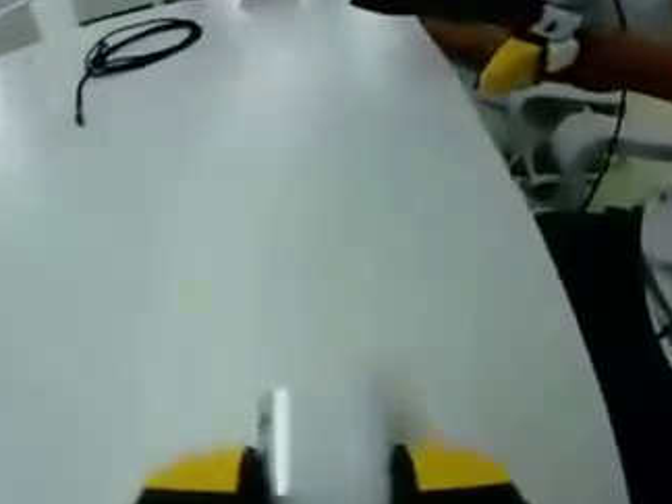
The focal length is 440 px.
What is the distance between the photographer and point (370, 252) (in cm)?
20.0

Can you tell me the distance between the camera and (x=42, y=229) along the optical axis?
231 mm

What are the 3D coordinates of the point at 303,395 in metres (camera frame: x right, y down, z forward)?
(-0.008, 0.036, 0.107)

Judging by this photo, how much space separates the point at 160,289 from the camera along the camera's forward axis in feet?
0.629

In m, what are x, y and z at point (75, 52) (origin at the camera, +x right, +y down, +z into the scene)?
(-0.391, -0.300, 0.523)

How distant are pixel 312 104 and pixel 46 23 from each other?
170.45 inches

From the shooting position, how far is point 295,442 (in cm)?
9.8

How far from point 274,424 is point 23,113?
18.99 inches

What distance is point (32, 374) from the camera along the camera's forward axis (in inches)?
6.26

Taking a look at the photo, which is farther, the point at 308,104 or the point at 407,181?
the point at 308,104

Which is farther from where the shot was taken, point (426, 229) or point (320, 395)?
point (426, 229)

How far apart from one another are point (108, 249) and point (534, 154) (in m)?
0.784

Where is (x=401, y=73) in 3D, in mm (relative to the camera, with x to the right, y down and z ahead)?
(55, -148, 340)

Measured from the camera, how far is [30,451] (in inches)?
5.23

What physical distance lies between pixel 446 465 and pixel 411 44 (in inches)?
15.45

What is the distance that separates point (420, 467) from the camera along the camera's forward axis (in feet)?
0.303

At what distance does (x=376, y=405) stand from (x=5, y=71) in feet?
2.701

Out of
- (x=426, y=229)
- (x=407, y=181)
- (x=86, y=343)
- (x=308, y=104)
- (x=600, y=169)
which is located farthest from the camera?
(x=600, y=169)

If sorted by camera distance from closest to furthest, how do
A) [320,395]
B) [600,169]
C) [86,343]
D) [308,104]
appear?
[320,395] → [86,343] → [308,104] → [600,169]

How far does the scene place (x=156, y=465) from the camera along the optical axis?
0.133 meters

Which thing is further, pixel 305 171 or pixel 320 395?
pixel 305 171

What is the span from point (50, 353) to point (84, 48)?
56.7 centimetres

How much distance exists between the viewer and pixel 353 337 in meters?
0.169
